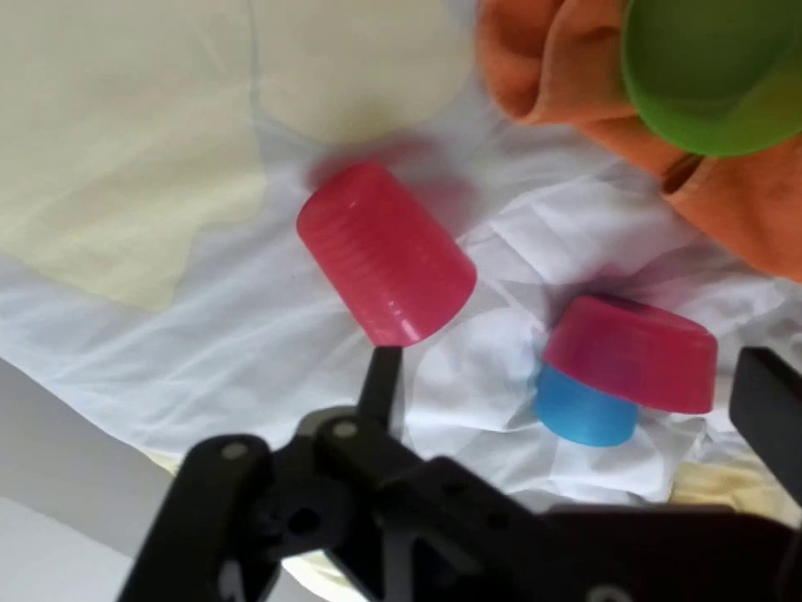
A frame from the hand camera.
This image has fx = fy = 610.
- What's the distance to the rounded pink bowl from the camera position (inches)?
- About 14.8 inches.
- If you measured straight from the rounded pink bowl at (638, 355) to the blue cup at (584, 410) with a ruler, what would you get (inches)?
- Close to 2.2 inches.
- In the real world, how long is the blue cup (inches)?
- I'd say 2.8 inches.
